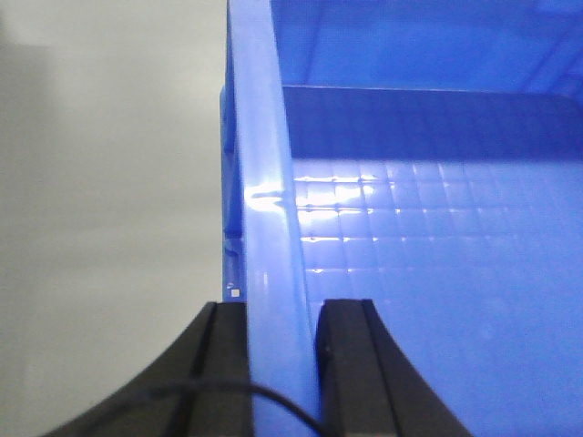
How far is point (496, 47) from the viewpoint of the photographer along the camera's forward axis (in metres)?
0.35

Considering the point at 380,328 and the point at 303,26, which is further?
the point at 303,26

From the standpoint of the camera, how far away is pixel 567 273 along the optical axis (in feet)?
1.02

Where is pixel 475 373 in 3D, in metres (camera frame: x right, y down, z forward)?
(0.114, 0.104, 0.267)

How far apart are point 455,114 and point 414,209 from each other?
0.344 ft

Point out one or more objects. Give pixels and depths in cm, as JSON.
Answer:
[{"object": "blue bin", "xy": [410, 228], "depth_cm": 31.3}]

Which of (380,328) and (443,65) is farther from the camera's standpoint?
(443,65)

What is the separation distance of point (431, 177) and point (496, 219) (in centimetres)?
5.5

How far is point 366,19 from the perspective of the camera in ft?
1.03

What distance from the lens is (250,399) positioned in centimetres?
8.1

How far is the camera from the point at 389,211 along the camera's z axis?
31.7cm

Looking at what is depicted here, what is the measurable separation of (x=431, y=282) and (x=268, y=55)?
21.5 cm

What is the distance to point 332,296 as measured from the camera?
306mm

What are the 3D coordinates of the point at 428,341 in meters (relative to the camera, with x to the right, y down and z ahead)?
(0.089, 0.087, 0.273)

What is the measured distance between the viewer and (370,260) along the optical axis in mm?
294

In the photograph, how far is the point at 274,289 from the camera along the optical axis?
11.2 cm

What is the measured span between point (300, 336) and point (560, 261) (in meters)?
0.29
